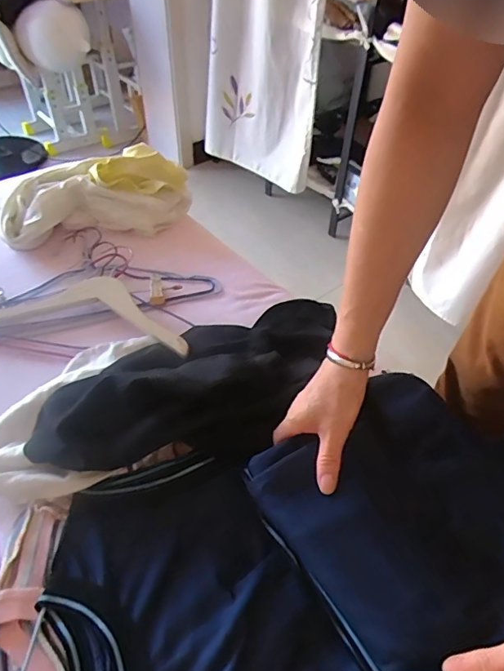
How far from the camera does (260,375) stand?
1.668 feet

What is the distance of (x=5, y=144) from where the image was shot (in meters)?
1.956

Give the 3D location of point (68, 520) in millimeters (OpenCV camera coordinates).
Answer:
(-178, 180, 446)

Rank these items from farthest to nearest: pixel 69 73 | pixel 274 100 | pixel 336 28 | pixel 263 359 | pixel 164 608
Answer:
pixel 69 73
pixel 274 100
pixel 336 28
pixel 263 359
pixel 164 608

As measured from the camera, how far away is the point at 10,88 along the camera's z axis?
2383mm

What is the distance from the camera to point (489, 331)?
60.1 cm

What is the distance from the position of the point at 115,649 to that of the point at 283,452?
216 mm

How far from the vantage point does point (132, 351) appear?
2.046 ft

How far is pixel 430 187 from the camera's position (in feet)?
1.215

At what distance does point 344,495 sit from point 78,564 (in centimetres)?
25.3

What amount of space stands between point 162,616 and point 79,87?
2060mm

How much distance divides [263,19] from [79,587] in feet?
5.201

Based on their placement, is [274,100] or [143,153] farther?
[274,100]

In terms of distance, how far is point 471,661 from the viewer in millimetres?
331

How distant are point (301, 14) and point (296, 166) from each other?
0.412 metres

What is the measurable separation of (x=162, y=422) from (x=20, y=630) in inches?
8.33

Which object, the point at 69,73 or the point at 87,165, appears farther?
the point at 69,73

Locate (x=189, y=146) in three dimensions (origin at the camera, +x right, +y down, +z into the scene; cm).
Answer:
(-27.9, -84.3, 207.0)

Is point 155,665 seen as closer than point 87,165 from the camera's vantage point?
Yes

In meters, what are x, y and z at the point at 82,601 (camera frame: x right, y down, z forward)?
(-0.148, 0.234, 0.401)

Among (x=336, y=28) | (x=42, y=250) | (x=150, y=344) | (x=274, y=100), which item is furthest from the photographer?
(x=274, y=100)

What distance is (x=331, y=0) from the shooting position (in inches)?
49.11

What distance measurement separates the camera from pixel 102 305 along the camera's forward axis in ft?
2.239
